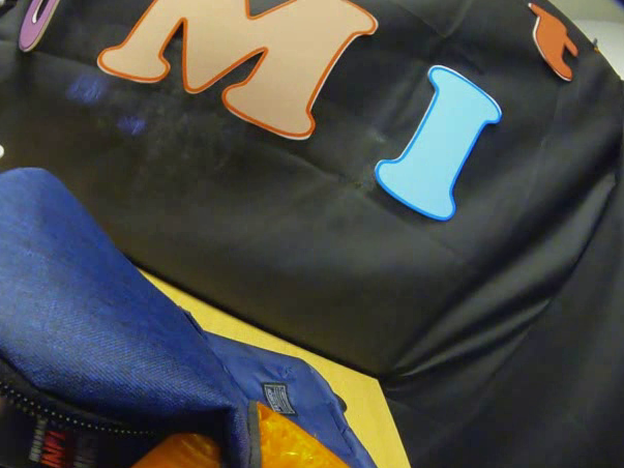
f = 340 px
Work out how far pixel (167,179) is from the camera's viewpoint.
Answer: Approx. 482 mm.
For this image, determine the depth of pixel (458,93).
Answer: Approx. 505 mm.
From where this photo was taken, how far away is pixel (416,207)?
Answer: Approx. 546 mm.
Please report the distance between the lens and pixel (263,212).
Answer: Approx. 513 mm.
